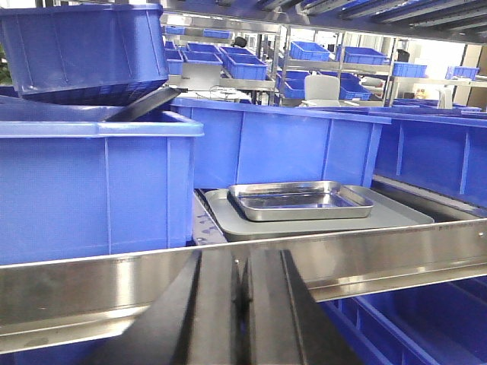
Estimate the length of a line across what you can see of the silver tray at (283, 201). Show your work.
Actual size ≈ 24.1 cm
Opposite edges: (235, 204), (365, 198)
Size in the image = √((365 - 235)² + (204 - 198)²) = 130 px
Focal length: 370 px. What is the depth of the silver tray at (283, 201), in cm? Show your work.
Depth = focal length · actual size / size in the image = 370 · 24.1 / 130 = 68.6 cm
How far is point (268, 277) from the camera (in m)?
0.10
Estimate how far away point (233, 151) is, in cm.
76.0
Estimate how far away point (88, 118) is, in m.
0.76
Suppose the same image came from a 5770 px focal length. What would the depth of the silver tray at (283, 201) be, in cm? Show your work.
Depth = focal length · actual size / size in the image = 5770 · 24.1 / 130 = 1069.7 cm
